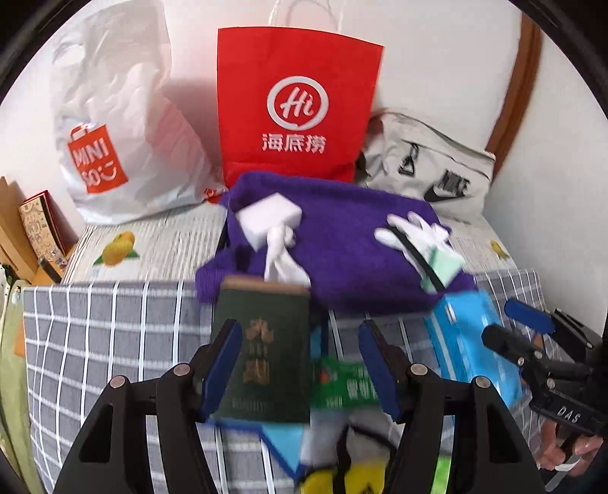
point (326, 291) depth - 9.0 in
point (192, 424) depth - 2.0 in
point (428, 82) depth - 13.4 in
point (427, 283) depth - 10.7 in
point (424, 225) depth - 12.9 in
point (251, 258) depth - 11.0 in
